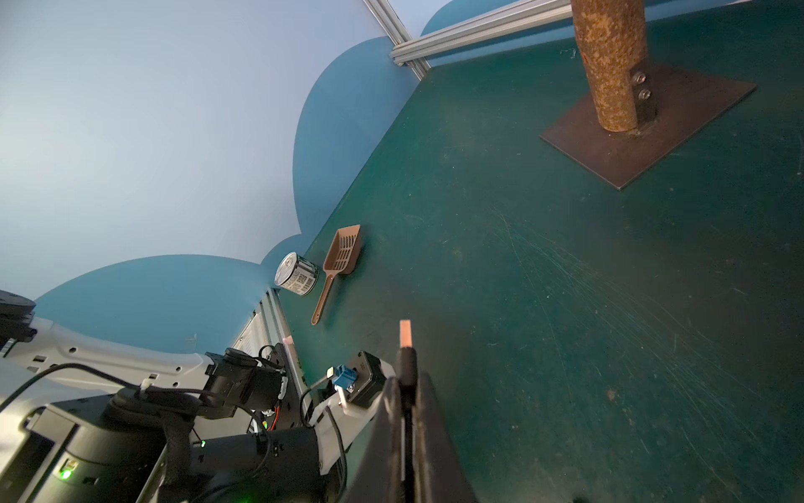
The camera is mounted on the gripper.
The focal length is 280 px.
the can seen at x=297, y=273 or the black base plate seen at x=693, y=97 in front: black base plate
the can seen at x=297, y=273 width (real) (cm): 9.0
distance from the black base plate seen at x=693, y=97 to the can seen at x=297, y=273 (cm): 66.5
